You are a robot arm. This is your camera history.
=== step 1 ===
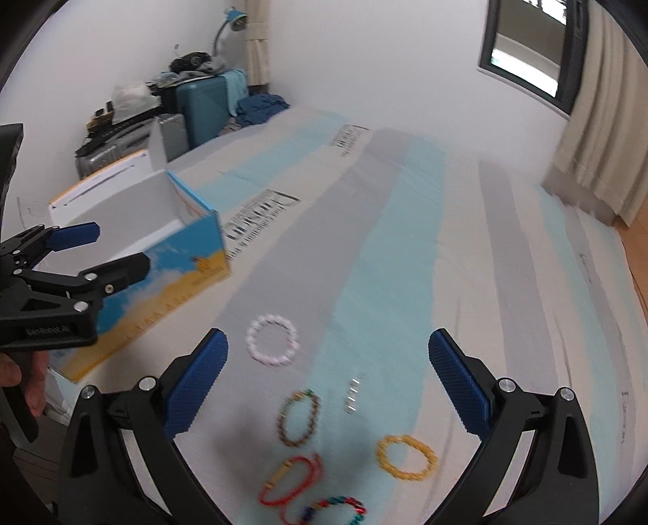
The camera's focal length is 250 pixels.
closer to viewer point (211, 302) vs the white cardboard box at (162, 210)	point (211, 302)
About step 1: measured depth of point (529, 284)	44.4 centimetres
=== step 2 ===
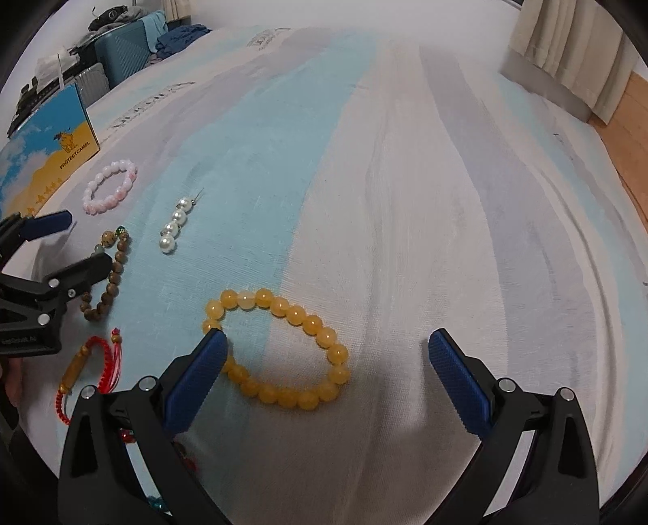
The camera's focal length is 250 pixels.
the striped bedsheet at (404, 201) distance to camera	17.4 centimetres
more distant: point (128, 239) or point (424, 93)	point (424, 93)
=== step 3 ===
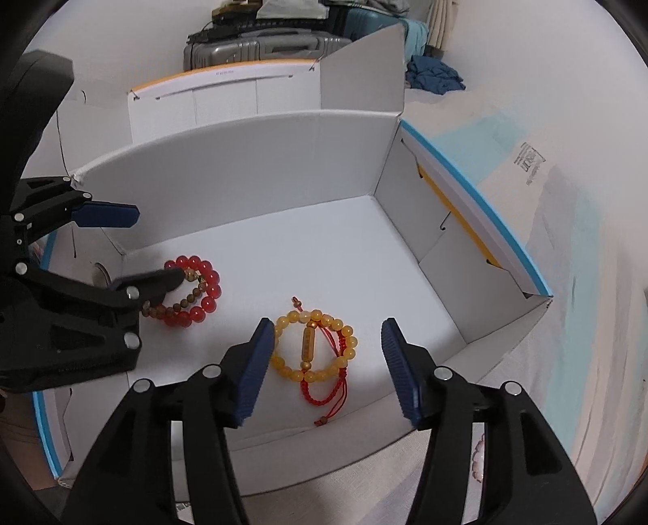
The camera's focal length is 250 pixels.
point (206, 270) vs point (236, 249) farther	point (236, 249)
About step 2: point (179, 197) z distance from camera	16.0 centimetres
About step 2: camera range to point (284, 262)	13.8 centimetres
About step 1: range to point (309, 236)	46.6 centimetres
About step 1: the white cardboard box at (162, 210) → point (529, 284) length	81.9 centimetres
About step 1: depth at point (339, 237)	47.4 centimetres
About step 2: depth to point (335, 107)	27.2 centimetres
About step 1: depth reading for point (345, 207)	55.4 centimetres
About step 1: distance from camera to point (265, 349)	29.3 centimetres
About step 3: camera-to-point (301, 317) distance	20.4 centimetres
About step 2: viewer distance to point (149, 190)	16.3 centimetres
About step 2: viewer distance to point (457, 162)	22.5 centimetres
